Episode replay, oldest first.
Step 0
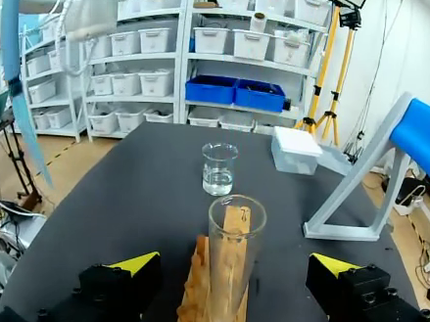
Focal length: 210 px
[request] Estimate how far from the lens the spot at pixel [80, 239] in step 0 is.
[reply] 0.27 m
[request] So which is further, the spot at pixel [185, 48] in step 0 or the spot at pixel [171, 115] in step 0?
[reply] The spot at pixel [171, 115] in step 0
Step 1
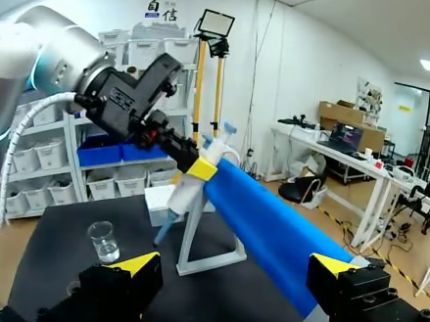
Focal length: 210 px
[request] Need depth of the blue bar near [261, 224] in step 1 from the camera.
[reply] 0.20 m
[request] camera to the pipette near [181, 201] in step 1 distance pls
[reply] 0.29 m
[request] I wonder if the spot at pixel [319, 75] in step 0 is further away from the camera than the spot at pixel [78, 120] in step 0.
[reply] No
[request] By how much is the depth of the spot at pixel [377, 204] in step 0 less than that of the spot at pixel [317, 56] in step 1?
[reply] 1.13 m
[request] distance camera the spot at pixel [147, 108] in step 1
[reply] 0.22 m
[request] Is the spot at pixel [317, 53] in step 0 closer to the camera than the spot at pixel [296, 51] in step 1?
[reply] Yes
